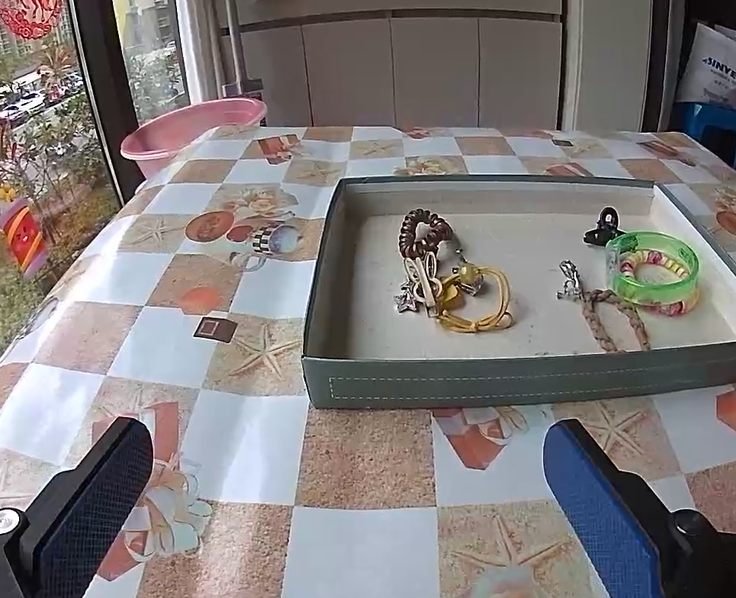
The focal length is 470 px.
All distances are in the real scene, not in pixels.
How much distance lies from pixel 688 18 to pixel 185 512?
190.6cm

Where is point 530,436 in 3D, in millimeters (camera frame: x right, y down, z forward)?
(81, 68, 217)

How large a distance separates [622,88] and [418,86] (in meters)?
0.70

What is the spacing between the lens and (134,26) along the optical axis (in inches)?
43.88

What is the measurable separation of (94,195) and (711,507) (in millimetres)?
1329

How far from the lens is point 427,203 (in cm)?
38.8

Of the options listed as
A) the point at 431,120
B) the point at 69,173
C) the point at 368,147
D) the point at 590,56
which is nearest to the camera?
the point at 368,147

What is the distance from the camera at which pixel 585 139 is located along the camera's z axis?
53.7cm

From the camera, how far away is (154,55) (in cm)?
127.2

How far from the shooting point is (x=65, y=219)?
0.96 metres

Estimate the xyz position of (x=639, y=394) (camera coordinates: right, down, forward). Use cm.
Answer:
(15.1, 5.4, 22.7)

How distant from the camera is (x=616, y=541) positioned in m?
0.07

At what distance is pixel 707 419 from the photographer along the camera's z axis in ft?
0.68

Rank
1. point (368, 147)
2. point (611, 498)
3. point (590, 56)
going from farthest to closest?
point (590, 56) → point (368, 147) → point (611, 498)

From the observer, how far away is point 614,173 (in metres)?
0.46

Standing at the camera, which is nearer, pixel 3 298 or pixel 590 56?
pixel 3 298

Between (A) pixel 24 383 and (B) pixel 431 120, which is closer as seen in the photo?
(A) pixel 24 383

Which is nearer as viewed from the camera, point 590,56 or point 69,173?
point 69,173

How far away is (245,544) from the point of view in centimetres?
17.8

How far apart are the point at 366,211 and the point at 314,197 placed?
6.6 cm

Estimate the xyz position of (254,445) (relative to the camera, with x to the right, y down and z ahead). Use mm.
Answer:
(-56, 73, 222)

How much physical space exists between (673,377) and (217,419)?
0.815 feet

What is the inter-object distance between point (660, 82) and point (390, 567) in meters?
1.66
